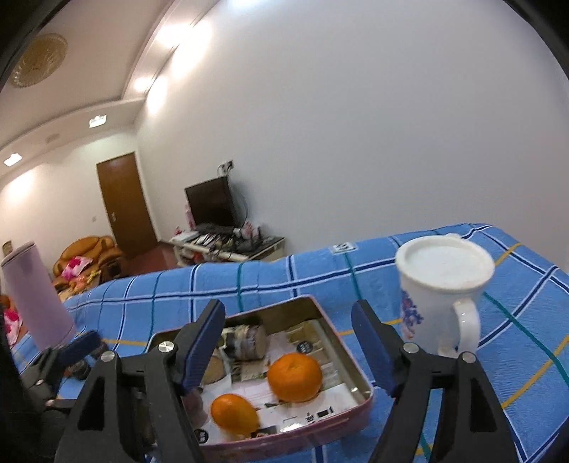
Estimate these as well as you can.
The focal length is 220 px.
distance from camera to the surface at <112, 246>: 2.8 meters
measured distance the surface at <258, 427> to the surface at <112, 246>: 4.0 meters
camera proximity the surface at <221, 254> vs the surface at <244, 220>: the surface at <221, 254>
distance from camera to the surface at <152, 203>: 3.6 meters
